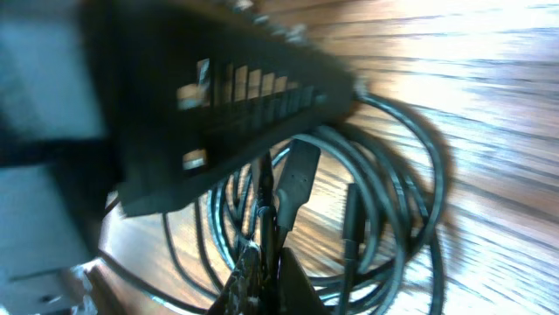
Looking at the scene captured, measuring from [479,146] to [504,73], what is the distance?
0.024m

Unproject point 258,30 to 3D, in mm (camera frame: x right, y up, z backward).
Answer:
(-5, 35, -79)

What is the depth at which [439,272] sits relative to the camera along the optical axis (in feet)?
0.359

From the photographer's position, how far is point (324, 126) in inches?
4.96

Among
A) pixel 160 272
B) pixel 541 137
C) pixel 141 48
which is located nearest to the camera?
pixel 141 48

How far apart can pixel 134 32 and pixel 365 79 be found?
91 mm

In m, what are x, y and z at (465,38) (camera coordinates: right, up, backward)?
(0.064, 0.040, -0.094)

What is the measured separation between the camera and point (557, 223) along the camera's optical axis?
87 millimetres

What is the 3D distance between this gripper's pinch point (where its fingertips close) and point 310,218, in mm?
60

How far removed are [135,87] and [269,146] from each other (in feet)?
0.161

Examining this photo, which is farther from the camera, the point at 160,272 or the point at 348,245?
the point at 160,272

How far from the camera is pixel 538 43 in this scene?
3.28 inches

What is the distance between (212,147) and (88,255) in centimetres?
4.2

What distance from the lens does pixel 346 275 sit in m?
0.123

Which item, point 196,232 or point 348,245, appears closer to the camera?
point 348,245

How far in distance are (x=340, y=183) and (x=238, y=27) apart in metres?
0.089

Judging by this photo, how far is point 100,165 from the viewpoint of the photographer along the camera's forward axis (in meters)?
0.068

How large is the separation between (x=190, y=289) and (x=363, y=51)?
0.247 meters

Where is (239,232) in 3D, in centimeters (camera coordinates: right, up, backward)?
(-2.2, -4.5, -16.6)

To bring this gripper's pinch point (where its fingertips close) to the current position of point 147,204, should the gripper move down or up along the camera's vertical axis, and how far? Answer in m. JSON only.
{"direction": "up", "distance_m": 0.020}

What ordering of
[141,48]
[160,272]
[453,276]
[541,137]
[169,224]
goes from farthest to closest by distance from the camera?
[160,272] > [169,224] > [453,276] > [541,137] > [141,48]

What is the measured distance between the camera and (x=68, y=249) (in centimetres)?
6.4

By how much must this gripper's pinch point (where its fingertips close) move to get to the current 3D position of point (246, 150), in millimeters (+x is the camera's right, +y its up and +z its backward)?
(-10, 37, -1)

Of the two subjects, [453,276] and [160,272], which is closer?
[453,276]

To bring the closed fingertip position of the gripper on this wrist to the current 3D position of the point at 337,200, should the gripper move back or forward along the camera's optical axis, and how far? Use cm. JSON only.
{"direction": "forward", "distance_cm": 4.4}

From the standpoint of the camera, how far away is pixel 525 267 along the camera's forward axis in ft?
0.309

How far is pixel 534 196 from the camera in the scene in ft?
0.294
